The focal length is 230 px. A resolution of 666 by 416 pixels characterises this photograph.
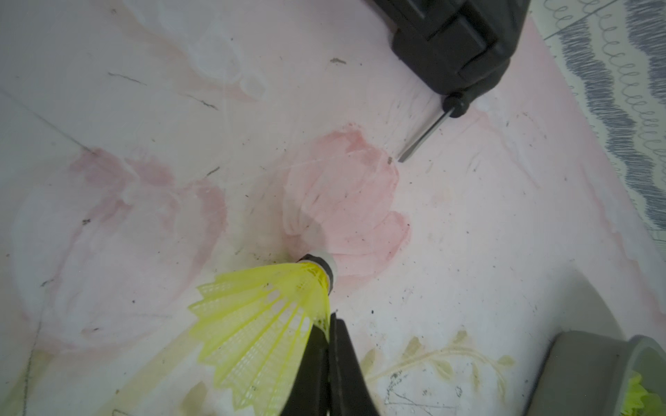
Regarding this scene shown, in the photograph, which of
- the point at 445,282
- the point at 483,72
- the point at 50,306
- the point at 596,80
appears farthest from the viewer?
the point at 596,80

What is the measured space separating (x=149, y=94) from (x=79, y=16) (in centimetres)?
4.6

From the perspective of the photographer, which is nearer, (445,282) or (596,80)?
(445,282)

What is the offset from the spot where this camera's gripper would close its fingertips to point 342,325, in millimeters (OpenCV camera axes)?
(6, -5, -4)

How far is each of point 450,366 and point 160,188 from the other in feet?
0.866

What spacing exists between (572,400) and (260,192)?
338 mm

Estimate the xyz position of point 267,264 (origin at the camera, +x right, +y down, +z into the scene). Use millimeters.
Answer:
(-39, 38, 153)

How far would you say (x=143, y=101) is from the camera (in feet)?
0.431

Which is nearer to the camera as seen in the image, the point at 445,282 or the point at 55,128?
the point at 55,128

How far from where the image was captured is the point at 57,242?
4.53 inches

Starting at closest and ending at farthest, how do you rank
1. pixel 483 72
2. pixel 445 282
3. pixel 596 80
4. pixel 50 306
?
pixel 50 306 → pixel 483 72 → pixel 445 282 → pixel 596 80

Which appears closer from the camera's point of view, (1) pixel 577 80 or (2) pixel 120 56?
(2) pixel 120 56

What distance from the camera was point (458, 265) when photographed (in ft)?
0.723

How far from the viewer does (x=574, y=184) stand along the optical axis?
0.310 m

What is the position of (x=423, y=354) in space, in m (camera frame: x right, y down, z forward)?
(0.081, 0.122, 0.199)

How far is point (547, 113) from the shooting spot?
0.293 metres

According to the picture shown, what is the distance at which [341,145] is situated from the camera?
178 mm

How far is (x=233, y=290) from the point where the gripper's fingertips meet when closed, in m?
0.075

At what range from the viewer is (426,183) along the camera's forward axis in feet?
0.686

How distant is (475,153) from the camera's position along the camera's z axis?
237 millimetres

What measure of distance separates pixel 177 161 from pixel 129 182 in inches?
0.99

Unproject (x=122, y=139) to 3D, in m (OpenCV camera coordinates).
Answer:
(-0.112, -0.032, 0.127)

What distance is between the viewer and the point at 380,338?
184 mm

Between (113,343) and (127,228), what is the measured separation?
0.056 meters

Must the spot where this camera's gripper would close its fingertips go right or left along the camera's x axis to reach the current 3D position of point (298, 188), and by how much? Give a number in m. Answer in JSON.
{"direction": "left", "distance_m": 0.021}

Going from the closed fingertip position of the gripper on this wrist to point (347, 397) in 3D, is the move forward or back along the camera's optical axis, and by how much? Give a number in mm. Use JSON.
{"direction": "back", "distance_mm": 35}

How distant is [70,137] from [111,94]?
2.9 centimetres
